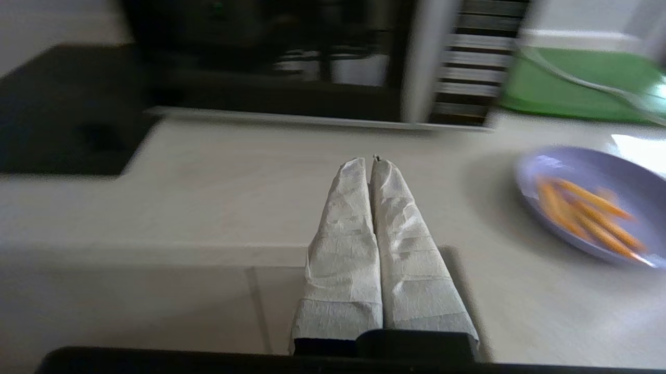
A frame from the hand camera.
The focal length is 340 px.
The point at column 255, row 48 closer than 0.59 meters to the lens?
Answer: Yes
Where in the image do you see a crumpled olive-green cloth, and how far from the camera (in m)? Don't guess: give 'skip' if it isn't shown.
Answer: skip
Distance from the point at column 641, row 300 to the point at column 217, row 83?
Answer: 0.528 meters
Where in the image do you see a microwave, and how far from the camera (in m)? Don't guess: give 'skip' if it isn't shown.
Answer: column 292, row 57, 0.422 meters
